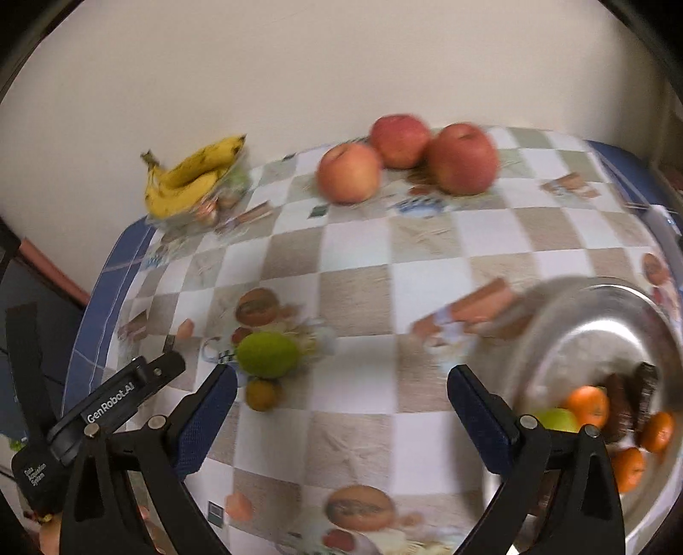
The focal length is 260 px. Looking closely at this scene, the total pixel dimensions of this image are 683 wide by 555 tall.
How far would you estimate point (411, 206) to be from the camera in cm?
25.3

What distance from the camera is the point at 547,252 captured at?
7.02 inches

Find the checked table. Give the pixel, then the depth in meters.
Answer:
[363,256], 0.236 meters

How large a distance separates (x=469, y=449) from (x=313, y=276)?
7.73 inches

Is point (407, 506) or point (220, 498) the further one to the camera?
point (220, 498)

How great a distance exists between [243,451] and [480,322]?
0.720ft

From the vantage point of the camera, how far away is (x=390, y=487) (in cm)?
14.3

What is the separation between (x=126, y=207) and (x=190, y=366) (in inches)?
21.45

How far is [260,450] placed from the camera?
0.591 ft

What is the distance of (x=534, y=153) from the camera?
24.5cm

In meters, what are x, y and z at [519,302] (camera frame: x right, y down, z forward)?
(0.141, 0.007, 0.172)

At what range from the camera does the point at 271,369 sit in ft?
0.622

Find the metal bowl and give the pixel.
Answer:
[598,316]

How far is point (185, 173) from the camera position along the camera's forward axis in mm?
317

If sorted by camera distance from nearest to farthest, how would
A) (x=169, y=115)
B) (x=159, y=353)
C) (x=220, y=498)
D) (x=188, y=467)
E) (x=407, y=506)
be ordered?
(x=188, y=467), (x=407, y=506), (x=220, y=498), (x=159, y=353), (x=169, y=115)

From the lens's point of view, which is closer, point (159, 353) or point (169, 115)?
point (159, 353)

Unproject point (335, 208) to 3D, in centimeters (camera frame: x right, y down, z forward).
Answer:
(-0.5, -9.6, 28.6)

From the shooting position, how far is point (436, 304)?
0.196m

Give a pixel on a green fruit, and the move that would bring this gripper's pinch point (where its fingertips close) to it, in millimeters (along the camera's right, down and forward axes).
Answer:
(267, 354), offset (-56, 10, 59)

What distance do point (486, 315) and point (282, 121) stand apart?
382 mm
